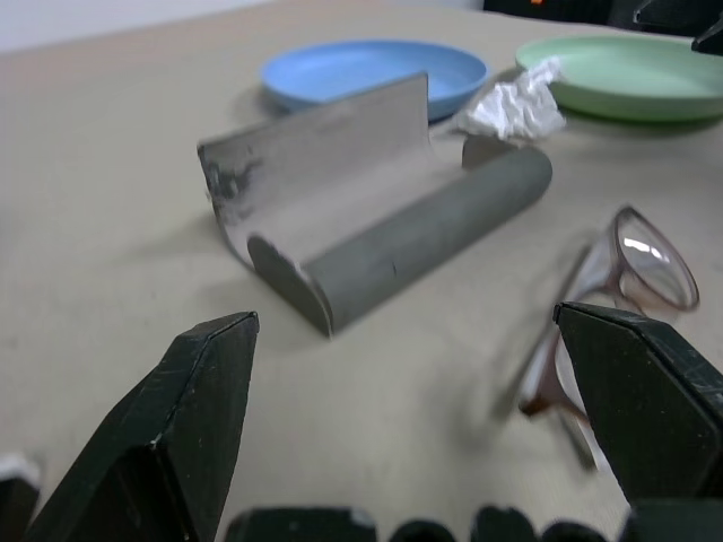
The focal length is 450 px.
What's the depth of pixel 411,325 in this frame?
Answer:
Depth: 6.8 inches.
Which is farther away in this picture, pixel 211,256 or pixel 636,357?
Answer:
It's pixel 211,256.
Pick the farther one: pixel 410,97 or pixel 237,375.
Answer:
The more distant is pixel 410,97.
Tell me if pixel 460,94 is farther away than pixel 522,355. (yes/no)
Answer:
yes
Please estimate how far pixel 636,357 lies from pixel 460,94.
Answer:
It comes to 11.1 inches.
